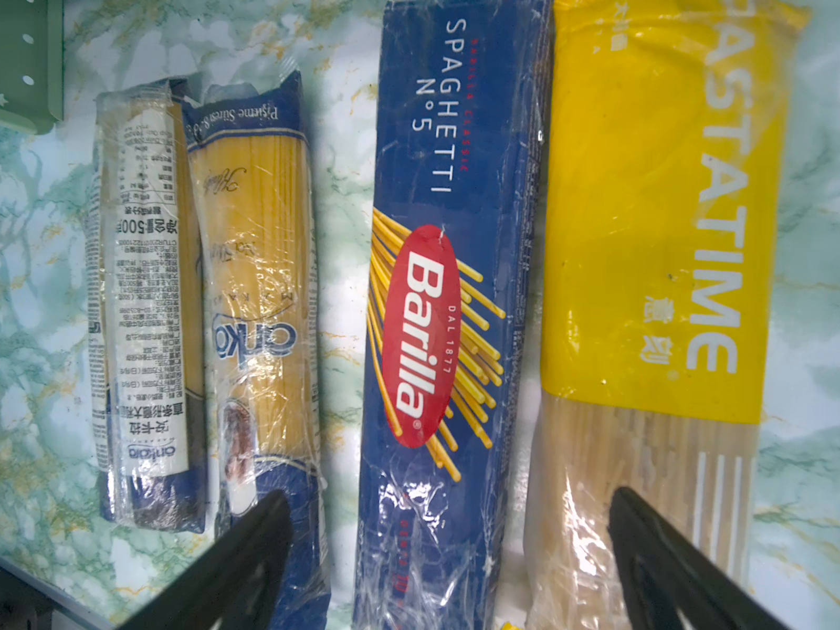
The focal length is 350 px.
Suppose the picture is shown in a mirror. Does the yellow-navy bag at (261, 305) then appear on the right?
Yes.
If the camera pans steadily, which direction, right or left, keeps the yellow-navy bag at (261, 305) in view the longest?
Left.
Is a small rightward camera yaw a good way to centre the yellow bag at (653, 218)?
Yes.
